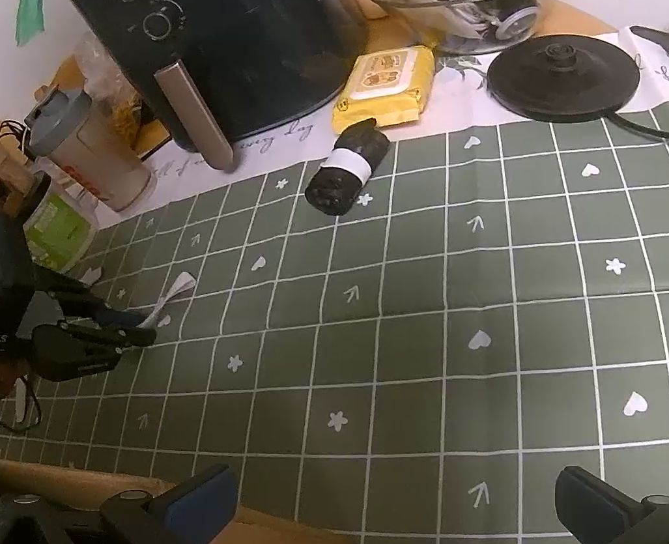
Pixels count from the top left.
What's the depth of point x=643, y=256 in this frame (mm)?
287 mm
Check whether the distance from the camera to point x=350, y=528 is below 170 mm. Reply YES or NO.
NO
If you measured straight from point x=177, y=236 to point x=64, y=365 with a ruler, what would you get (mm)?
231 mm
